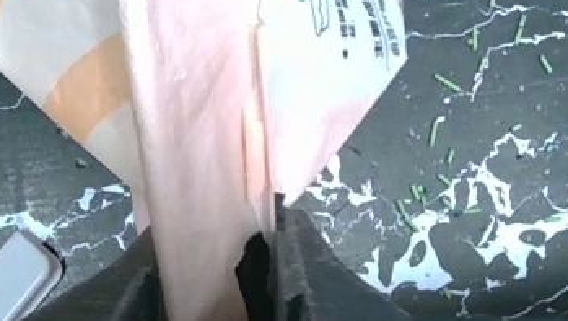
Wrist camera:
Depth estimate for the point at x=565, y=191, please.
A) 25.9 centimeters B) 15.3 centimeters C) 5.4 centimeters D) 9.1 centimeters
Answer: A
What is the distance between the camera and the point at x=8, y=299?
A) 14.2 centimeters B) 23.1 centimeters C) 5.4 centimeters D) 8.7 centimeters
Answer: B
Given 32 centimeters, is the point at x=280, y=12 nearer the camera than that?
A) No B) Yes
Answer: B
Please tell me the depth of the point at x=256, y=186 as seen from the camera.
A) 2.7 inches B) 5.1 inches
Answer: B
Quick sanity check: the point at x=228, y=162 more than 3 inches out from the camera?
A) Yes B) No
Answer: A
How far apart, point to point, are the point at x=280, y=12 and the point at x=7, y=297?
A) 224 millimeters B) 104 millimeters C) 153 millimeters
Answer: C
